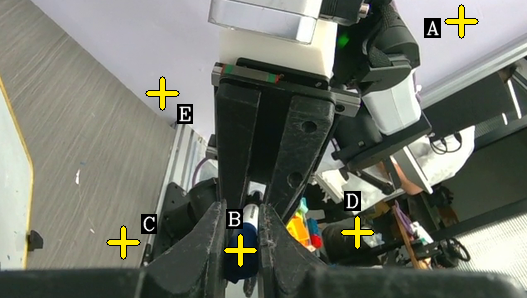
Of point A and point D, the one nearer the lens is point A.
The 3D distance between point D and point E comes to 272.9 cm.
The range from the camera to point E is 81.2 cm.
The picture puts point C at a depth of 55.3 cm.
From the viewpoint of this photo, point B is 11.5 cm away.
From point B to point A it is 79.7 cm.
